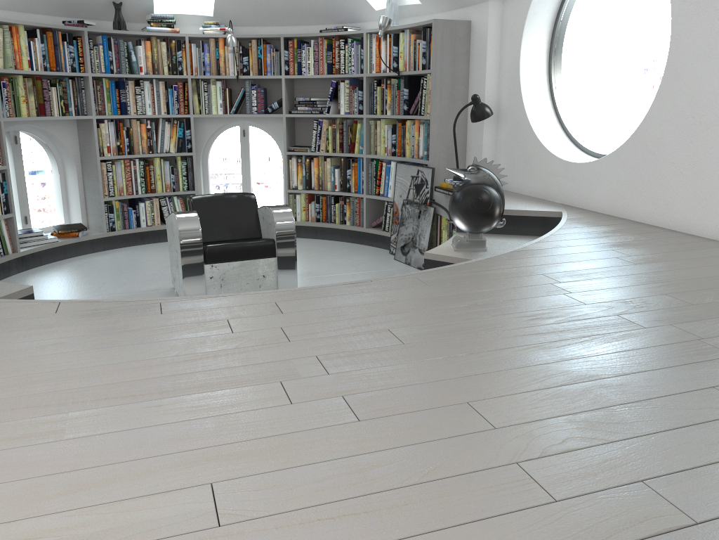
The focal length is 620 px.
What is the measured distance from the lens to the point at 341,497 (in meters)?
1.14

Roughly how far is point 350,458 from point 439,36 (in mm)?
4463

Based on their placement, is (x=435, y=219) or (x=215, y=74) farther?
(x=215, y=74)

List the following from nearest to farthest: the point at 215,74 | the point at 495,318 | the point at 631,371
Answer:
the point at 631,371 < the point at 495,318 < the point at 215,74

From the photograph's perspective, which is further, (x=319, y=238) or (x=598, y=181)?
(x=319, y=238)

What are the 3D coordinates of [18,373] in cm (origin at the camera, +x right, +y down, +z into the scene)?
(-91, 32, 166)

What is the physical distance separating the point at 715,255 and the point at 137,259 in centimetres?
463

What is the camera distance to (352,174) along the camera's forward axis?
6.25 m

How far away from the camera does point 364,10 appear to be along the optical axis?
5993 millimetres

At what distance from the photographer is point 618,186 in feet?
12.7

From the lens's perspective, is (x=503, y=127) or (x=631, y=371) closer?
(x=631, y=371)

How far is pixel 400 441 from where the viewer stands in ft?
4.34

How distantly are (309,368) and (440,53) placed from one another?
4034 millimetres

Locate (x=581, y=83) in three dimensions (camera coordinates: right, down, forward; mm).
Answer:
(10766, -8152, 30247)

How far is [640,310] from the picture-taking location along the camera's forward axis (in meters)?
2.15

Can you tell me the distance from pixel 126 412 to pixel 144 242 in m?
5.15

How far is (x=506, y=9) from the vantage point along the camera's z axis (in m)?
4.90

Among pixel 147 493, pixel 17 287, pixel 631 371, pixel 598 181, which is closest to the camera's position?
pixel 147 493

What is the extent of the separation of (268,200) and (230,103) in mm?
25451

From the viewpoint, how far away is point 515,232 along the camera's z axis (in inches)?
166

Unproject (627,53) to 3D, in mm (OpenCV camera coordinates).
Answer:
(12692, -9346, 29490)

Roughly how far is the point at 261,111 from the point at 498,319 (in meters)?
4.83

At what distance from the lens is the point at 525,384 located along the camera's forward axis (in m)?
1.59
